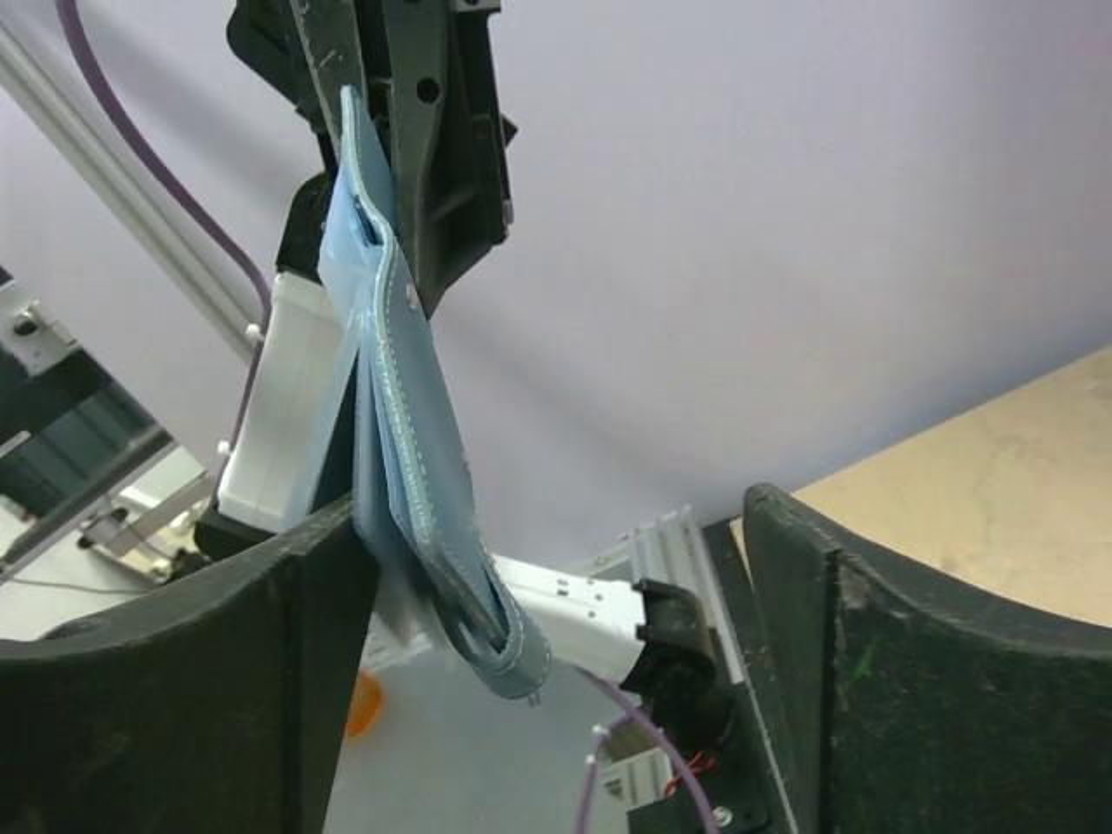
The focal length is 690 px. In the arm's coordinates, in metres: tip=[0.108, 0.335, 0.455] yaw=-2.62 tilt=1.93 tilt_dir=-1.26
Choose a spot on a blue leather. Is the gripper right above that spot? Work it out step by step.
Blue leather: at (414, 496)
Going straight down, the gripper lands: below the image
Offset right in the image ≈ -0.012 m
Offset up in the image ≈ -0.028 m, after correcting for the viewing angle (in raw pixels, the point is above the landing spot)
Image right, in the arm's axes = (cos(yaw), sin(yaw)) = (cos(-2.62), sin(-2.62)) = (-0.867, -0.498)
Image up, in the arm's axes = (-sin(yaw), cos(yaw)) = (0.498, -0.867)
Move = offset right * image right + offset up * image up = -0.012 * (-0.867, -0.498) + (-0.028) * (0.498, -0.867) = (-0.004, 0.030) m
Target = tip + move = (0.108, 0.335) + (-0.004, 0.030) = (0.104, 0.365) m
Distance to move = sqrt((-0.004)^2 + 0.030^2) = 0.030 m
Lined up (within 0.02 m)? 0.030 >= 0.02, so no
